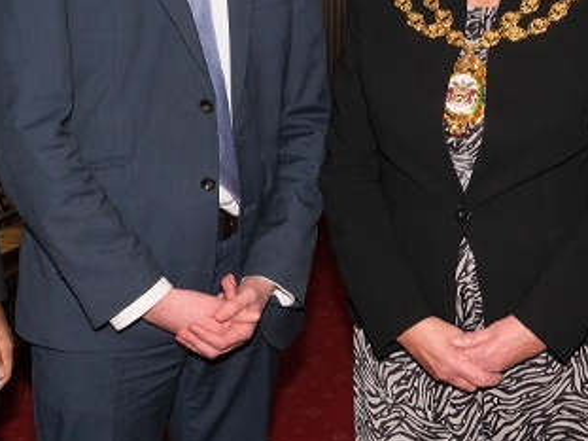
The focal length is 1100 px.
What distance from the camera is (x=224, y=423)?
2.24 meters

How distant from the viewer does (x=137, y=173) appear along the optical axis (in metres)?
1.99

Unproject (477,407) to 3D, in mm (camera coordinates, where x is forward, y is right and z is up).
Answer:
(2107, 352, -359)

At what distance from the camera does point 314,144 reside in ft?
7.19

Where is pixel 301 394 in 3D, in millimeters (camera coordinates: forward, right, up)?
(4051, 39, -618)

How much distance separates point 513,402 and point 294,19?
85 centimetres

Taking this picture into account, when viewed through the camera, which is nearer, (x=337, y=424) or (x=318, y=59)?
(x=318, y=59)

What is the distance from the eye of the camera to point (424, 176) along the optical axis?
2.05 metres

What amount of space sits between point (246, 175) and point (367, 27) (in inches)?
14.3

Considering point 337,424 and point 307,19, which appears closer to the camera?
point 307,19

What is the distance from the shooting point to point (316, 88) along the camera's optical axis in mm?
2188

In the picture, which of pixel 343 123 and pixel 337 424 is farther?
pixel 337 424

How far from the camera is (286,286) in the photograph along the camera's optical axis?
2.13 meters

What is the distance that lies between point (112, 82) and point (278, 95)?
1.09 feet

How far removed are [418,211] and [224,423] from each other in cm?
57

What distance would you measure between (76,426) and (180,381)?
21 centimetres

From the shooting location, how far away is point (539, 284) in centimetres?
200

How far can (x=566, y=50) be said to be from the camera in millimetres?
1980

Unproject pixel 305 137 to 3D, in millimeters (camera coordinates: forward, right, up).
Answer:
(2193, 25, 165)

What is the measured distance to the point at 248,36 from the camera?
6.75 feet

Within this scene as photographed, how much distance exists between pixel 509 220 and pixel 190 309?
0.59 m
